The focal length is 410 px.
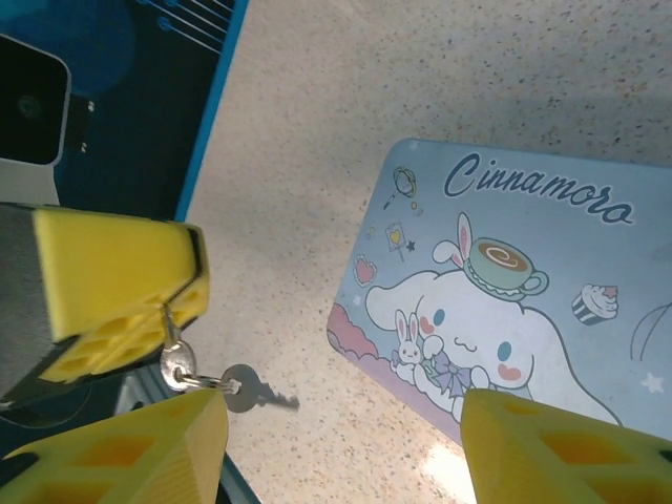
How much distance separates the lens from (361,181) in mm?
365

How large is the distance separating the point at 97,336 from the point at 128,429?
49mm

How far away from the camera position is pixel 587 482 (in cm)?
5.7

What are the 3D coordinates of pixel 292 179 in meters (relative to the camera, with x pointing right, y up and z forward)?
(-0.049, 0.084, 0.447)

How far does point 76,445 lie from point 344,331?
0.583ft

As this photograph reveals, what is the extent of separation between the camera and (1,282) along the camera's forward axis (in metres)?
0.110

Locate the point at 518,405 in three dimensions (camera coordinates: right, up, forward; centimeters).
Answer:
(3.6, -2.9, 8.0)

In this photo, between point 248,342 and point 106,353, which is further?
point 248,342

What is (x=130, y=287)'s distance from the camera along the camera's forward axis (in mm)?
107

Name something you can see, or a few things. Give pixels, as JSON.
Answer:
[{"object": "key", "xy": [175, 358]}]

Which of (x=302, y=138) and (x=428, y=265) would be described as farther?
(x=302, y=138)

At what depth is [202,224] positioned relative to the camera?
0.606 metres

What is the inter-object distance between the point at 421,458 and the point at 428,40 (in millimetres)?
318

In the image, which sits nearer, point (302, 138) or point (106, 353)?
point (106, 353)

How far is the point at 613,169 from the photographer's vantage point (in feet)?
0.491

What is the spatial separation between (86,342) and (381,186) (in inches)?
6.69

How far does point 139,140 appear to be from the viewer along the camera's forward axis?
659 mm

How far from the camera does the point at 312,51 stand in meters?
0.465
